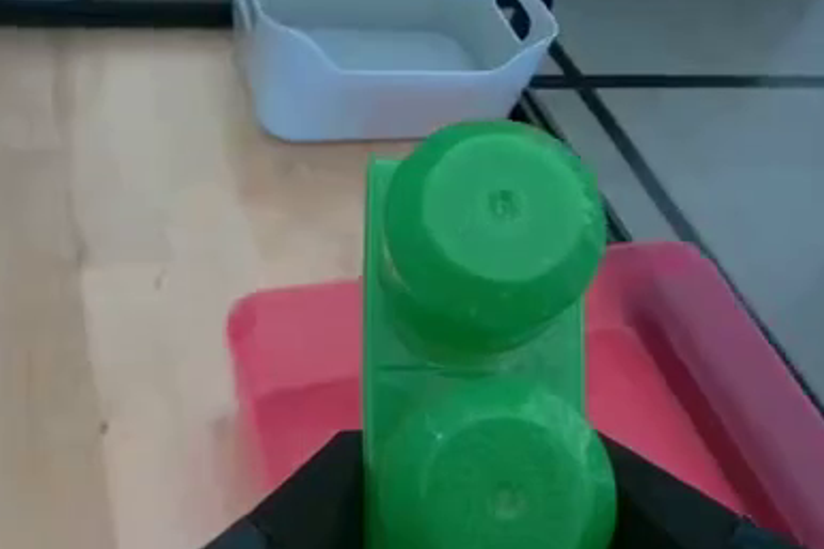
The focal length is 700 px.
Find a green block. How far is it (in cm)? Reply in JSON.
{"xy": [489, 498], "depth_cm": 7.3}
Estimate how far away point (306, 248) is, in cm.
37.5
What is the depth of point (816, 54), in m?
2.47
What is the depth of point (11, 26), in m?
0.42
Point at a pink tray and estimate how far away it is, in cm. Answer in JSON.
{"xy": [699, 400], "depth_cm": 36.5}
